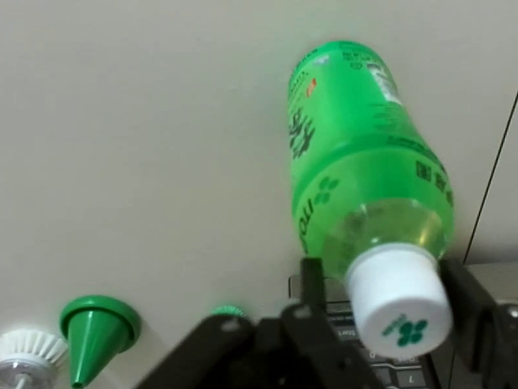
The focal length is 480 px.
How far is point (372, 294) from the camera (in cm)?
14.7
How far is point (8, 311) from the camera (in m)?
0.427
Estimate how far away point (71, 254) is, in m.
0.389
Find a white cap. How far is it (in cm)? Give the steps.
Position in the image: (397, 295)
Edges: (381, 245), (415, 356)
Span in the image = √((415 - 381)² + (356 - 245)²) = 116 px
Real span ≈ 3.7 cm
Distance = focal length · real span / span in the image = 480 · 3.7 / 116 = 15.3 cm
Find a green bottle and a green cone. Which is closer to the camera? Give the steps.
Green bottle: pixel (371, 186), depth ≈ 16.8 cm
Green cone: pixel (99, 320), depth ≈ 40.8 cm
Compare the depths: 16.8 < 40.8
Closer to the camera: green bottle
